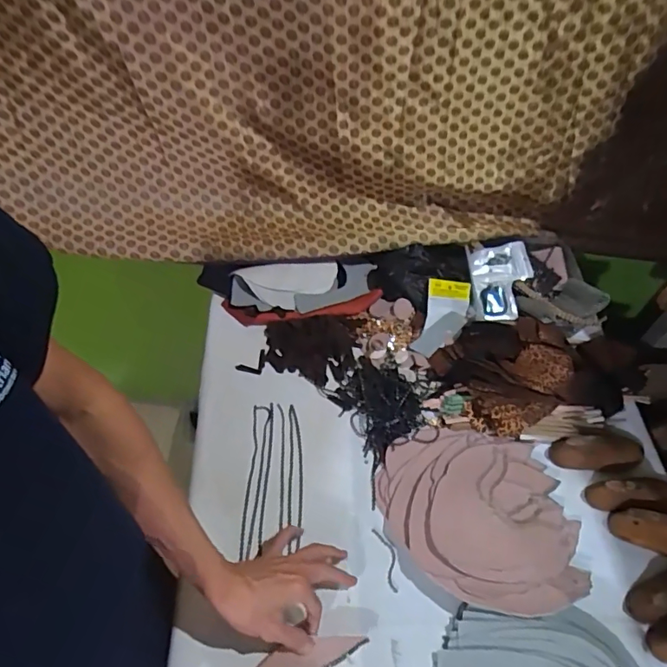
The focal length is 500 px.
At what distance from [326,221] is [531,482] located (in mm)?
568

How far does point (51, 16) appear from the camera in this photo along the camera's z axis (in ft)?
2.201

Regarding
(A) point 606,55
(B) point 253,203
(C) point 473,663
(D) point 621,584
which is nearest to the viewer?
(C) point 473,663

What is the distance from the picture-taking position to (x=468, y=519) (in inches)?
25.01

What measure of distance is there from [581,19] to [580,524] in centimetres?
69.5

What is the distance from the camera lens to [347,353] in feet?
2.712

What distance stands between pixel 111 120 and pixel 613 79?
78.4 centimetres

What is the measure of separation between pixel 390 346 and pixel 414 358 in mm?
45

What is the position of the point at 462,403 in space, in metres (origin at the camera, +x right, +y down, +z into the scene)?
(0.192, 0.104, 0.745)

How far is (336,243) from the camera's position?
88.2cm

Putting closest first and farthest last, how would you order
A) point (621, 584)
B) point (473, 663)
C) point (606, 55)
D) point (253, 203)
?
point (473, 663) < point (621, 584) < point (606, 55) < point (253, 203)

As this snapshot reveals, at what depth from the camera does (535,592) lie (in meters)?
0.591

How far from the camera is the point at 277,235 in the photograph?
894 mm

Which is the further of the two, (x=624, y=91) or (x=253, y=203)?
(x=253, y=203)

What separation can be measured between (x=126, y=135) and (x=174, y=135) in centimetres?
8.7

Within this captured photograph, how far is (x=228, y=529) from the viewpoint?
25.35 inches

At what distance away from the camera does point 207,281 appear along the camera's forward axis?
2.905 ft

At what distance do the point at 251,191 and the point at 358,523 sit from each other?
0.601 metres

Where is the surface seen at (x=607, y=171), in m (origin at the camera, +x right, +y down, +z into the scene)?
(0.484, -0.285, 0.882)

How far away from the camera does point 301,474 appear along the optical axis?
0.711m

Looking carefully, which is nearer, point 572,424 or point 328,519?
point 328,519

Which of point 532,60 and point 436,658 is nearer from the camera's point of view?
point 436,658

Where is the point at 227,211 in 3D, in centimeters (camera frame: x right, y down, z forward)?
(-19.6, -22.5, 92.4)
